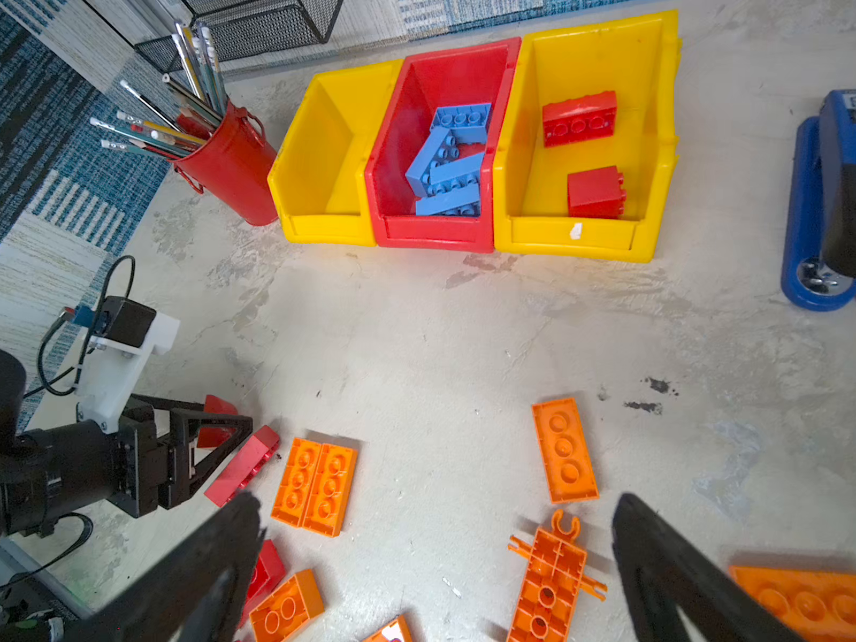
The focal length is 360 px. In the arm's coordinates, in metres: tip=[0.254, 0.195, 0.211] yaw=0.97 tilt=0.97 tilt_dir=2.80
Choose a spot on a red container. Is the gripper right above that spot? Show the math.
Red container: pixel (454, 76)
Spot straight below the gripper: (527, 512)
Offset right in the image ≈ -0.021 m
Offset up in the image ≈ 0.370 m
Image right, in the arm's axes = (cos(yaw), sin(yaw)) = (cos(0.97), sin(0.97)) = (0.565, 0.825)
Image up, in the arm's axes = (-sin(yaw), cos(yaw)) = (-0.825, 0.565)
Move = offset right · image right + offset up · image up = -0.021 · (0.565, 0.825) + 0.370 · (-0.825, 0.565) = (-0.317, 0.192) m
Target = tip + move = (0.254, 0.195) + (-0.317, 0.192) = (-0.063, 0.387) m
Distance to move = √((-0.317)² + 0.192²) = 0.371 m
Lined up (within 0.02 m)? 0.371 ≥ 0.02, so no
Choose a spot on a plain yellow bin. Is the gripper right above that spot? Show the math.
Plain yellow bin: pixel (621, 56)
Spot straight below the gripper: (527, 512)
Offset right in the image ≈ 0.126 m
Offset up in the image ≈ 0.324 m
Image right, in the arm's axes = (cos(yaw), sin(yaw)) = (cos(0.97), sin(0.97)) = (0.565, 0.825)
Image up, in the arm's axes = (-sin(yaw), cos(yaw)) = (-0.825, 0.565)
Move = offset right · image right + offset up · image up = 0.126 · (0.565, 0.825) + 0.324 · (-0.825, 0.565) = (-0.196, 0.287) m
Target = tip + move = (0.254, 0.195) + (-0.196, 0.287) = (0.058, 0.482) m
Distance to move = √((-0.196)² + 0.287²) = 0.348 m
Lined up (within 0.02 m)? 0.348 ≥ 0.02, so no
